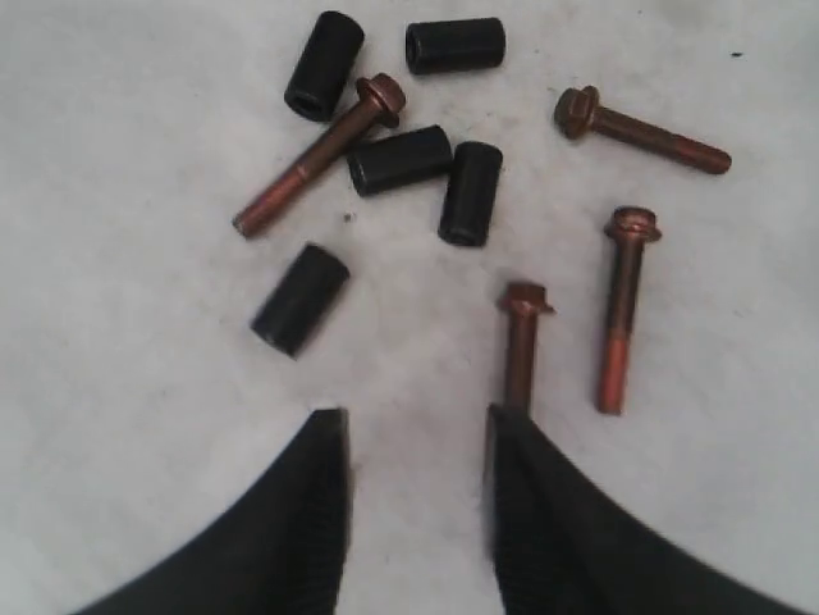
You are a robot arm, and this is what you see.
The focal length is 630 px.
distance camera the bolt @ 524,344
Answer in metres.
0.215 metres.
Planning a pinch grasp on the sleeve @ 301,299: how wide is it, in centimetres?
1.8 centimetres.
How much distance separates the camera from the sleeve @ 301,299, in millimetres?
196 millimetres.
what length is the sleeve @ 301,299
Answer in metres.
0.034 metres.
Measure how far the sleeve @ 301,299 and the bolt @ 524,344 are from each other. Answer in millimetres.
77 millimetres.
